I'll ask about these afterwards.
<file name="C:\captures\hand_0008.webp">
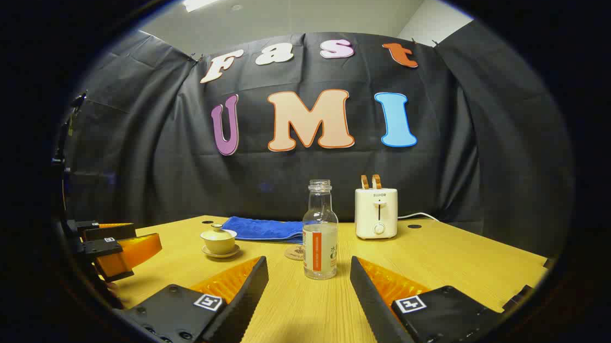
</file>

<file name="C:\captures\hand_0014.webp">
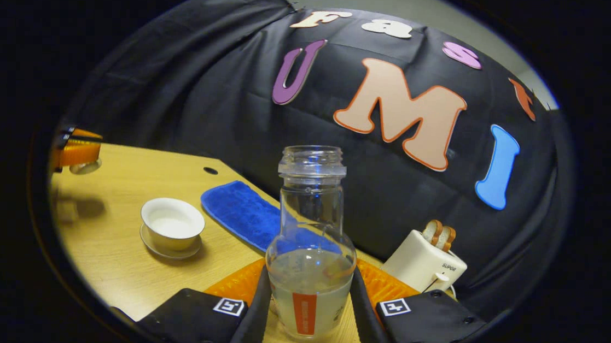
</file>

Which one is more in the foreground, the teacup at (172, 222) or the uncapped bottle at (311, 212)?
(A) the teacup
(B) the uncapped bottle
(B)
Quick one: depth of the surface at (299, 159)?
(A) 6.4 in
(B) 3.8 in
(B)
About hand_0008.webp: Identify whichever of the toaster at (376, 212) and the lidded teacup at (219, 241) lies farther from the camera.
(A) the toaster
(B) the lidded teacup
(A)
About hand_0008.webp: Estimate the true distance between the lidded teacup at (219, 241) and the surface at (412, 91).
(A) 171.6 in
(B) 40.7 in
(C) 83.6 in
(B)
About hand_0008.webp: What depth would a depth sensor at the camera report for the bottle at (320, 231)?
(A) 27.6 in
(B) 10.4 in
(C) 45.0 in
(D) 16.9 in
(B)
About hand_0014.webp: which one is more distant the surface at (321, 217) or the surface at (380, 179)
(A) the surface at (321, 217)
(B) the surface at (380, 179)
(B)
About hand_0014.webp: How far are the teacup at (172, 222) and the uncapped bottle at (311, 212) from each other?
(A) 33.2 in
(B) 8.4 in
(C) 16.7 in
(B)
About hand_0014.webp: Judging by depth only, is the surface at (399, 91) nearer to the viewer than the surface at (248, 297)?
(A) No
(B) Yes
(A)
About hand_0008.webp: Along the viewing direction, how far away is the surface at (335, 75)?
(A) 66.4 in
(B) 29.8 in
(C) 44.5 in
(B)
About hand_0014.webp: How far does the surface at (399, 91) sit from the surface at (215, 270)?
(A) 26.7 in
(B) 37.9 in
(A)
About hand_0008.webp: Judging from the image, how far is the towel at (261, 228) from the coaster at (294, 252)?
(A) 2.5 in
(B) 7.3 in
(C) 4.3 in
(B)
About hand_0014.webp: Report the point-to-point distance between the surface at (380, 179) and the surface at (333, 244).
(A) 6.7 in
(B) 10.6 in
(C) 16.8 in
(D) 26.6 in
(C)
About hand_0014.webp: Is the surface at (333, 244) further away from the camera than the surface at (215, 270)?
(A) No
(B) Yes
(A)
